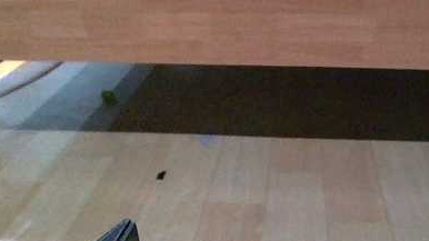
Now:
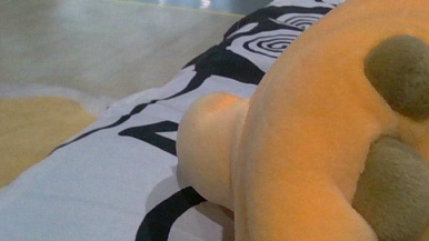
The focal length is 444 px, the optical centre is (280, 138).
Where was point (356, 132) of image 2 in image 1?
out of view
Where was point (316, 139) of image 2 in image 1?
out of view
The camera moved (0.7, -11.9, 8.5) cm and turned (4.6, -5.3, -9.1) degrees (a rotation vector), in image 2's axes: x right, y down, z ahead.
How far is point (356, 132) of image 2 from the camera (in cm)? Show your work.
Same point in image 1: out of view, so can't triangulate
Depth by eye ≈ 8.0 cm
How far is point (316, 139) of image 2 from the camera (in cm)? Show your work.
Same point in image 1: out of view, so can't triangulate
Depth by eye ≈ 7.8 cm
